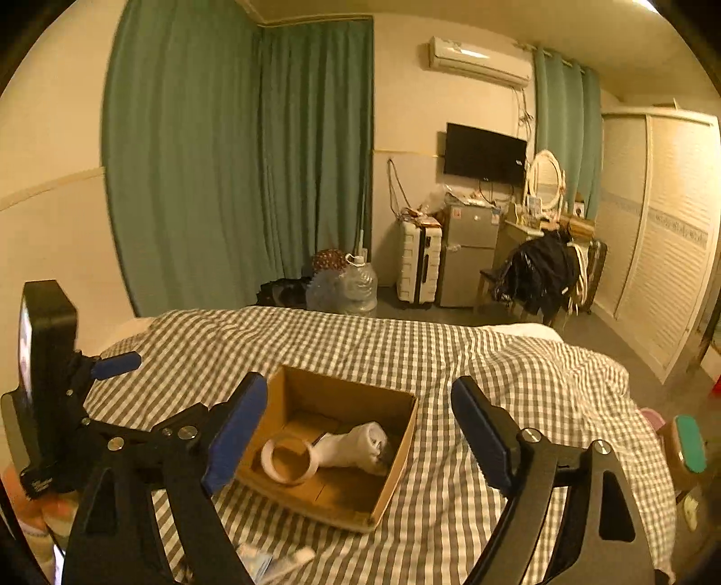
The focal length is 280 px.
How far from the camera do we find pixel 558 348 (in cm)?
54.4

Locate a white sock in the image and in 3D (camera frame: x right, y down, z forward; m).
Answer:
[352,443], at (-0.010, 0.190, 0.339)

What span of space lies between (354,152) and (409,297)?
126.5cm

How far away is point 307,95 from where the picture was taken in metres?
1.793

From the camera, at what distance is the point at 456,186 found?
2045 millimetres

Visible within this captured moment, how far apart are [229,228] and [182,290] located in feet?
2.059

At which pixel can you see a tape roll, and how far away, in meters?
(287, 459), 0.379 meters

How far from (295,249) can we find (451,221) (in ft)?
4.428

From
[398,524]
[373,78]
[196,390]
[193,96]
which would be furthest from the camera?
[373,78]

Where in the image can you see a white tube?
[289,563]

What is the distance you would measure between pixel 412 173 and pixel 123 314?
2.120m

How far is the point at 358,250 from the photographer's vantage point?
2.345 meters

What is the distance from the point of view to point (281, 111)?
184.7 centimetres

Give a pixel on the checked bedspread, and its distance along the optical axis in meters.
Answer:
[361,347], 0.567 meters

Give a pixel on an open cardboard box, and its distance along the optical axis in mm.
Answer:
(401, 446), 294 mm

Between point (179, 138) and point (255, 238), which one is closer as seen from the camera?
point (179, 138)

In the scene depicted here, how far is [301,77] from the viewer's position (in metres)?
1.720

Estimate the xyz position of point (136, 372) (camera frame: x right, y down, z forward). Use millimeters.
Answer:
(-401, 127, 369)

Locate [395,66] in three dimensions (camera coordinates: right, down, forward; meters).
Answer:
(0.292, -1.918, 1.638)

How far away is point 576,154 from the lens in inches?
67.60

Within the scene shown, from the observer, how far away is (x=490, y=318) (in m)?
1.929

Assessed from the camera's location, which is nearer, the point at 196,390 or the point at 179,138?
the point at 196,390
